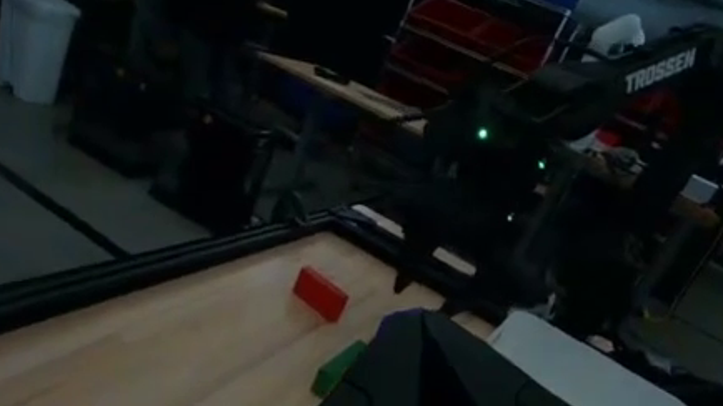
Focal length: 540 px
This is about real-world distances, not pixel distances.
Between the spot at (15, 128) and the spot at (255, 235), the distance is 291 cm.
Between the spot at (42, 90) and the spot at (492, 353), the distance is 395 cm.
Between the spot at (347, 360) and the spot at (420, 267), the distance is 32 cm.
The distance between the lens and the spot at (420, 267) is 77 cm.
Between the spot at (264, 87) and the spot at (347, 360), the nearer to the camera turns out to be the spot at (347, 360).
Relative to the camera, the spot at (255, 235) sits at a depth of 66 cm.
